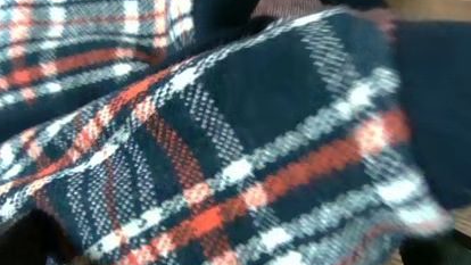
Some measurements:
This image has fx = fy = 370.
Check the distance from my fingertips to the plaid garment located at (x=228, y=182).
0.9 in
